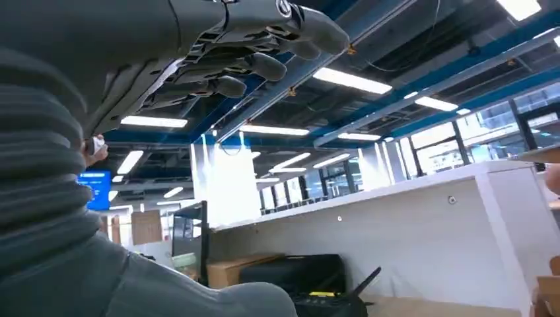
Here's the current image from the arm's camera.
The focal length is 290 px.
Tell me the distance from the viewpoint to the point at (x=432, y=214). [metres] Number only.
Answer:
0.584
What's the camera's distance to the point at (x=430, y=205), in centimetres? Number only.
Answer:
58.7
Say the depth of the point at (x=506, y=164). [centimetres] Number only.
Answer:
42.8
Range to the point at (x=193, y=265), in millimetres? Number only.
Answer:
1039
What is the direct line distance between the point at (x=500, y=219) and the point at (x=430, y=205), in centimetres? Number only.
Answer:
23.4
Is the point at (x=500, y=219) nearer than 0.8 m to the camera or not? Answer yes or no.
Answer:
yes
